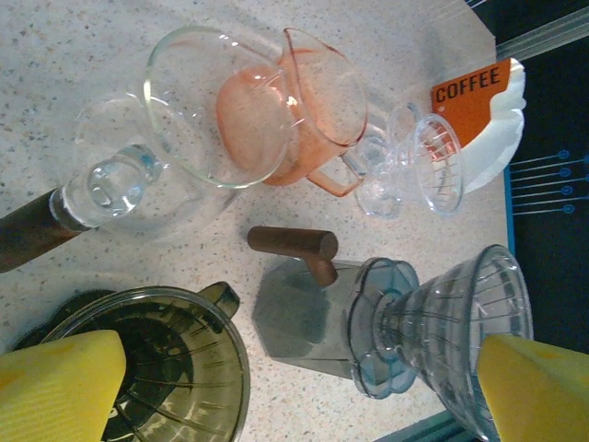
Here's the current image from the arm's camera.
**Question:** If the arm swaps the places of the smoky dripper at (442,322) and the dark green dripper at (167,359), which way does the smoky dripper at (442,322) travel in the image, right or left?
**Answer:** left

**Question:** With the gripper at the image centre, which of its sides is more likely to bump the dark green dripper at (167,359), right or left?
**Answer:** left

**Question:** Does a leftward nudge carry the smoky dripper at (442,322) away from the centre or toward the centre of the image?
**Answer:** toward the centre

